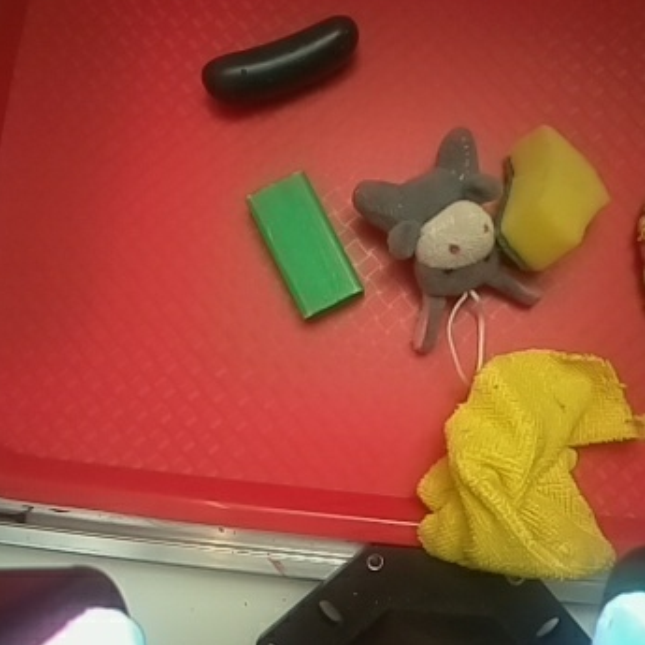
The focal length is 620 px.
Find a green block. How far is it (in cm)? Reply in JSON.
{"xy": [305, 245], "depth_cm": 26.9}
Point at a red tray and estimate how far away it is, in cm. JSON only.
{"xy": [118, 425], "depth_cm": 28.4}
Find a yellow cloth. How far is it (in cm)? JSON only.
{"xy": [518, 468], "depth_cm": 22.6}
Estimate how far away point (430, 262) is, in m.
0.25
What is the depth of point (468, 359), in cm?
28.1
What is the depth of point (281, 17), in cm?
29.5
